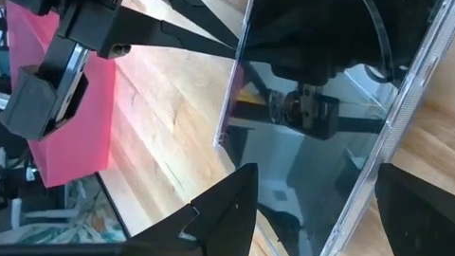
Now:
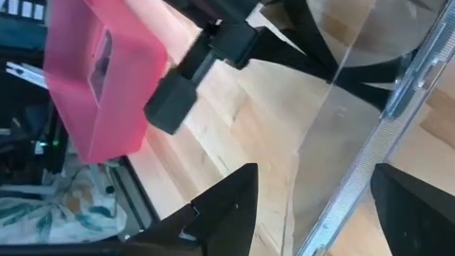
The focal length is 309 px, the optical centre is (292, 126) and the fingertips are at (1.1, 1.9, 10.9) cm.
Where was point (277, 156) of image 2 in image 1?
[213, 159]
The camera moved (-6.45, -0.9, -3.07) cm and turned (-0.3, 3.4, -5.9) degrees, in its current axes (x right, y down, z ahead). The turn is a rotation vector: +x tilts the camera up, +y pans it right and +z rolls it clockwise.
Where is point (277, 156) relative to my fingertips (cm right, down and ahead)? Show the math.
In image 1: (213, 159)
Lens distortion: small
Corrected for the turn = (213, 159) rotated by (0.3, -3.4, 5.9) degrees = (190, 149)
Shift in x = 190 − 277 = -87 px
Pixels from centre = 190 − 292 = -102 px
Depth = (focal length × move right − pixels from centre × move ahead) ÷ shift = (309 × (-6.45) − (-102) × (-3.07)) ÷ (-87) = (-1993.05 − 313.14) ÷ (-87) = -2306.19 ÷ (-87) = 26.5 cm
Right of the camera = (x − centre x) × depth ÷ focal length = (277 − 292) × 26.5 ÷ 309 = -1.3 cm
Down from the camera = (y − centre y) × depth ÷ focal length = (156 − 126) × 26.5 ÷ 309 = 2.6 cm
From the fingertips = (right, down, depth) − fingertips = (-1.3, 2.6, 26.5) − (1.1, 1.9, 10.9) = (-2.4, 0.7, 15.6) cm
Between the fingers? no
